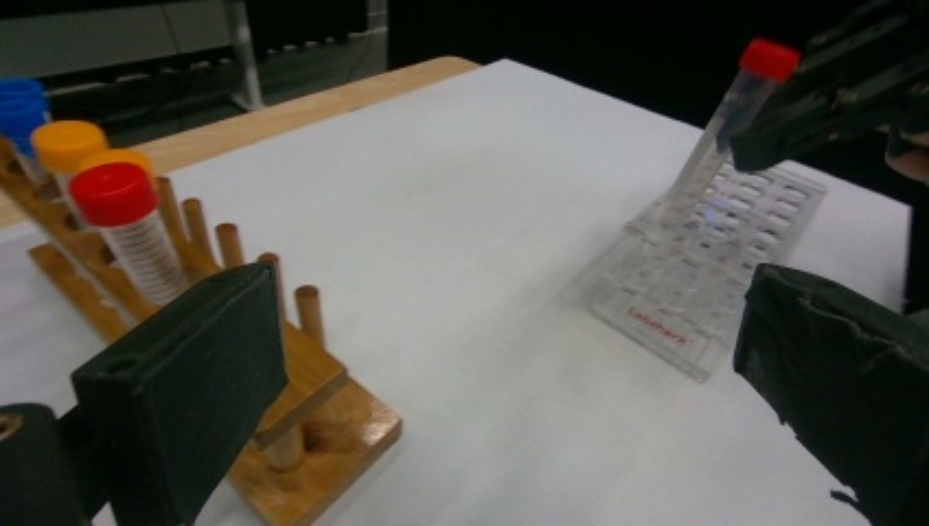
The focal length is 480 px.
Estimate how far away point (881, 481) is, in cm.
6.3
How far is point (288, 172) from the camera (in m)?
0.400
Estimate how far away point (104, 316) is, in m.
0.249
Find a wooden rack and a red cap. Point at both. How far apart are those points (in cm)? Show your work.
Wooden rack: at (327, 432), depth ≈ 21.4 cm
Red cap: at (115, 196), depth ≈ 13.8 cm
Offset across the image ≈ 10.4 cm
Depth offset = 21.4 - 13.8 = 7.6 cm
Straight-line distance = √(offset across the image² + depth offset²) = √(10.4² + 7.6²) = 12.9 cm
